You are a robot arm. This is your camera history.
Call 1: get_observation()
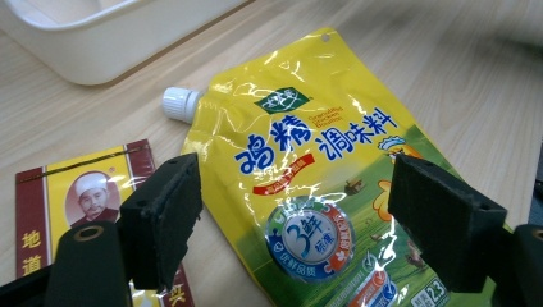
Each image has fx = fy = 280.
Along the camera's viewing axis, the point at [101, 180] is 0.13 metres out.
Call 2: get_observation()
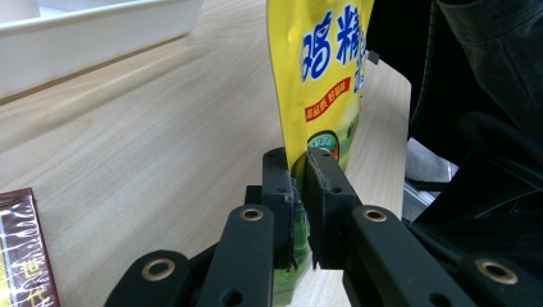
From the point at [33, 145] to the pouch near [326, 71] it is 0.16 metres.
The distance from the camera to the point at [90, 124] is 0.18 metres.
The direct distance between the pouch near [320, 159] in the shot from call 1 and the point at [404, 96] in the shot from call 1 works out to 0.11 metres.
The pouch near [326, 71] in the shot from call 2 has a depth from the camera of 0.11 metres.
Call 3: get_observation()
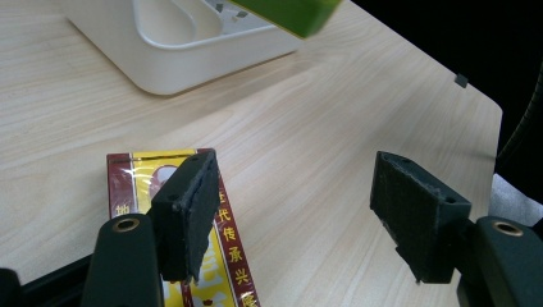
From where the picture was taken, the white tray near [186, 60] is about 0.19 metres away.
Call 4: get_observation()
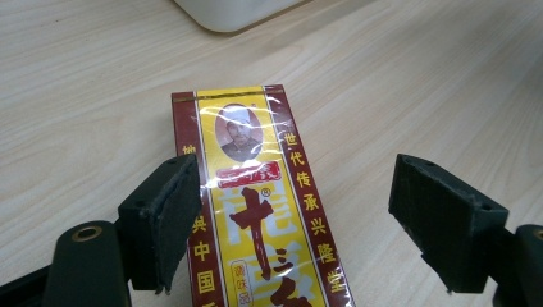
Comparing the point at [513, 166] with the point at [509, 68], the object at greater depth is the point at [509, 68].
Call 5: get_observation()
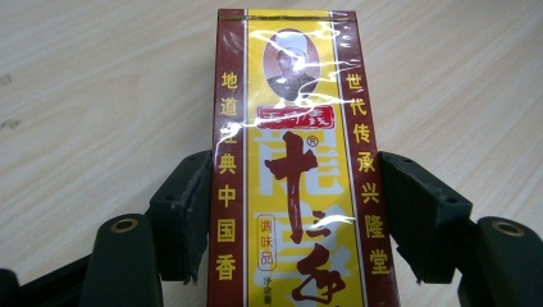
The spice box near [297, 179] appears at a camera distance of 0.08 metres.
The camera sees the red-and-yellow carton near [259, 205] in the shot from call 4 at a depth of 0.12 metres.
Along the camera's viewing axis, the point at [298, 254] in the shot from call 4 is 0.11 metres out.
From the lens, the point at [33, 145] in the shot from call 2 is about 0.15 metres away.
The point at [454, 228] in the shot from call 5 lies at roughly 0.07 metres from the camera.
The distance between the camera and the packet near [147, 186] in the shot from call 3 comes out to 0.15 metres.
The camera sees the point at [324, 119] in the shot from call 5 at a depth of 0.09 metres.
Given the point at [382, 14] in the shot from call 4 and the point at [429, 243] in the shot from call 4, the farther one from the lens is the point at [382, 14] in the shot from call 4.
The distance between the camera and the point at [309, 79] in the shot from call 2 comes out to 0.10 metres.
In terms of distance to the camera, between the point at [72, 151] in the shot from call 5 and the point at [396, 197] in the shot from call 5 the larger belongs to the point at [72, 151] in the shot from call 5.
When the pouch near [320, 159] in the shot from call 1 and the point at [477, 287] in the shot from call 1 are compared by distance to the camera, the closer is the point at [477, 287] in the shot from call 1.
